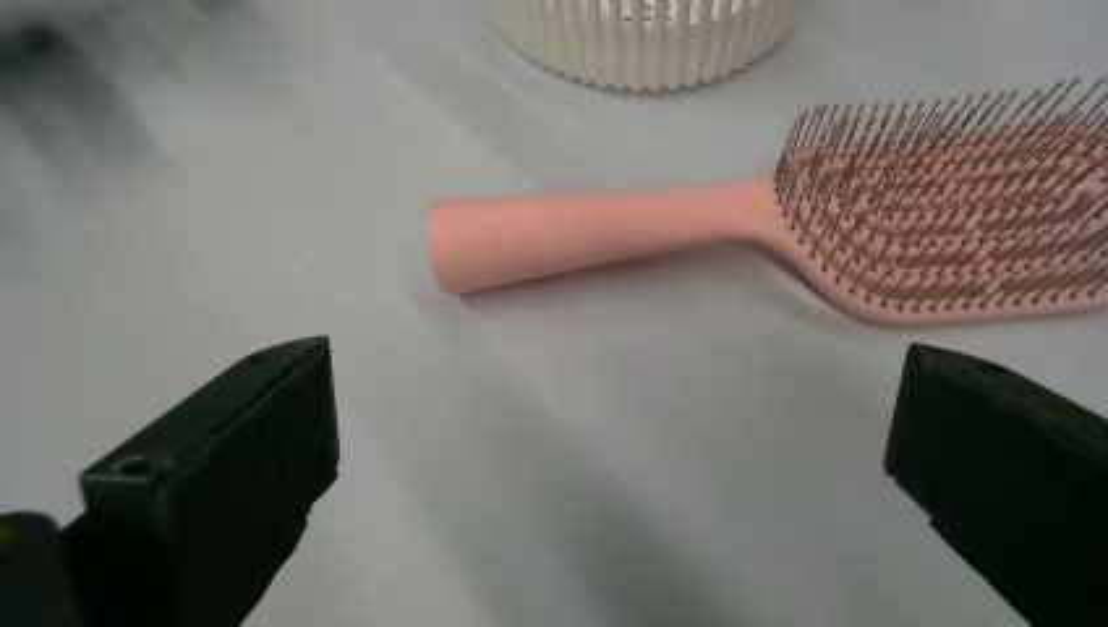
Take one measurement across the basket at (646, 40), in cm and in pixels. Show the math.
Physical span ~ 10.8 cm
Edges: (510, 45), (774, 45)
Span in pixels = 774 - 510 = 264 px
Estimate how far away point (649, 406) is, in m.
0.163
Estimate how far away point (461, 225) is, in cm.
16.7
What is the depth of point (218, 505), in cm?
6.2
